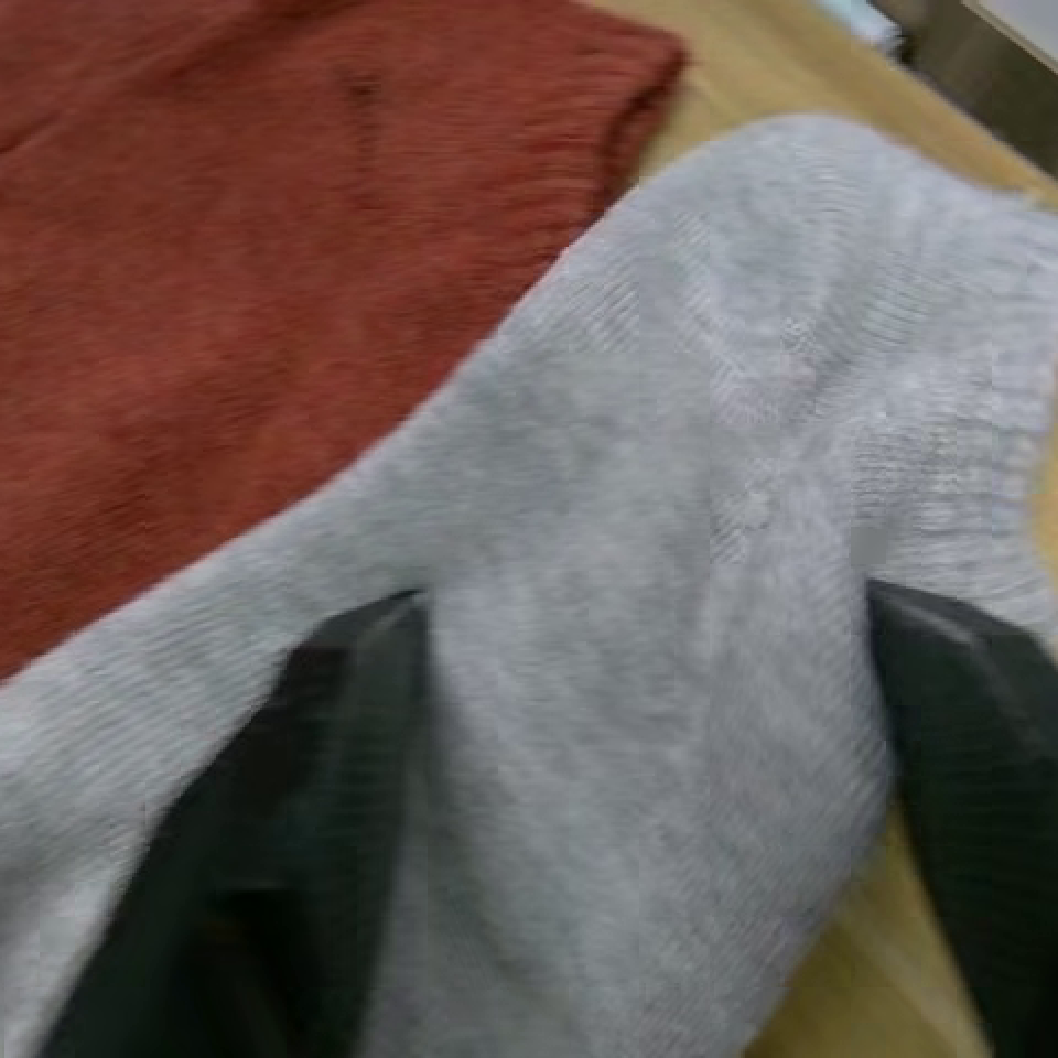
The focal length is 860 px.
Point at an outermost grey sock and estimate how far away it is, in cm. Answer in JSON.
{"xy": [772, 395], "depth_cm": 10.8}
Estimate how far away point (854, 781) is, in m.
0.089
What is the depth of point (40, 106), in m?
0.140
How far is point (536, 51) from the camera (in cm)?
14.2
